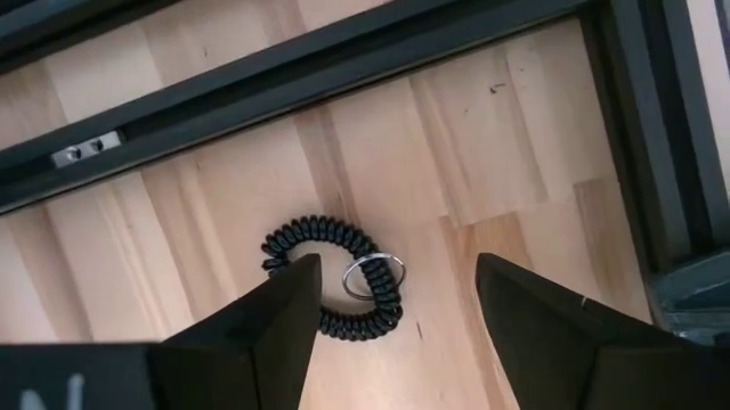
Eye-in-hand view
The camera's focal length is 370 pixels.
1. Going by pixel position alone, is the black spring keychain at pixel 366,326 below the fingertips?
Yes
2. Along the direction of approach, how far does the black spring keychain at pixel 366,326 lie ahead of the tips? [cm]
About 2.4cm
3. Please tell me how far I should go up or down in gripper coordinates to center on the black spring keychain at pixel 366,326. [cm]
3.8cm down
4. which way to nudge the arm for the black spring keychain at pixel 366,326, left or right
Left
